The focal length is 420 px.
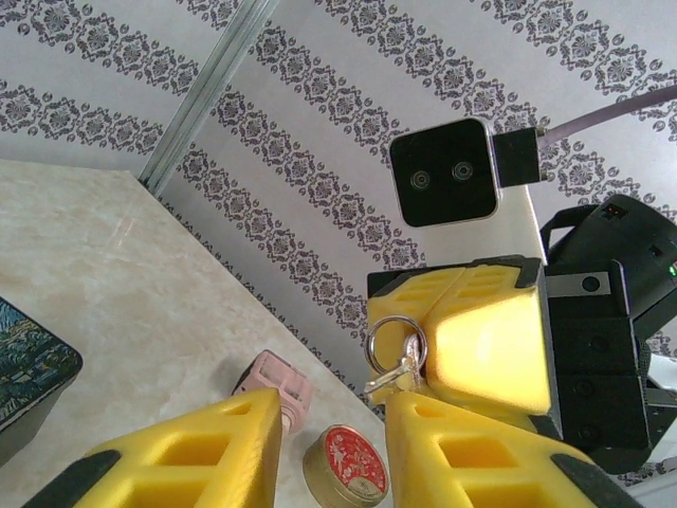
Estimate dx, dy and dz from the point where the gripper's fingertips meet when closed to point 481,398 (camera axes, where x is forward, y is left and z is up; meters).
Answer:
(0.007, -0.036, 0.000)

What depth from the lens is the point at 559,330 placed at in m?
0.159

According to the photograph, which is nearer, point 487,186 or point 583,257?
point 487,186

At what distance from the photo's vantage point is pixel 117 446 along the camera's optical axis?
66 millimetres

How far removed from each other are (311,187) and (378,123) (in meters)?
0.160

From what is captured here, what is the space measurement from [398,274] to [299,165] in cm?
60.1

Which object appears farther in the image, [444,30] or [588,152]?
[444,30]

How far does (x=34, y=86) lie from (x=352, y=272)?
0.539m

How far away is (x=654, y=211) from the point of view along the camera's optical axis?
0.206 meters

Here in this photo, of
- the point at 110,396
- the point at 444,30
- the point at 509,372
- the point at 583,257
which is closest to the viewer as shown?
the point at 509,372

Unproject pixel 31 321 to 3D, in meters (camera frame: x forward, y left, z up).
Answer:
(0.301, 0.220, -0.047)

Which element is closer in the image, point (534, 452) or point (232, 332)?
point (534, 452)

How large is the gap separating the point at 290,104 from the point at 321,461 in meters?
0.580

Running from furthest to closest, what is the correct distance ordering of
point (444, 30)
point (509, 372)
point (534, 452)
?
point (444, 30) > point (509, 372) > point (534, 452)

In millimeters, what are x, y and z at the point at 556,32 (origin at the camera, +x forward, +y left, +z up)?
(592, -324, 324)

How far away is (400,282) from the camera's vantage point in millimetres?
153

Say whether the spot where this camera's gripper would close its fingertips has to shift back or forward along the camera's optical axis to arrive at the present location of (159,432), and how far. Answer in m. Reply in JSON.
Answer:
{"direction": "back", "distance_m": 0.024}

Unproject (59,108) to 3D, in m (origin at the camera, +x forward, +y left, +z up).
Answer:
(0.602, 0.398, 0.218)

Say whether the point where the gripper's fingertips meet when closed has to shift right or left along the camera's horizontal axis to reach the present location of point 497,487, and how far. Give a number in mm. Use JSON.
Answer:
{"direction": "right", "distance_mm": 23}

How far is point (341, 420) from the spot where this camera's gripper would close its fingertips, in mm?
539

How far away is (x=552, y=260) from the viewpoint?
228mm

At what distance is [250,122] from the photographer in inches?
30.54

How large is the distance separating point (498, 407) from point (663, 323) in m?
0.191

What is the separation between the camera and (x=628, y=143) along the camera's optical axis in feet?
1.897

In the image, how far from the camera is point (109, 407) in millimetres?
384

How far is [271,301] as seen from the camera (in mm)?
794

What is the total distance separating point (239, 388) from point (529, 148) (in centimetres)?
41.1
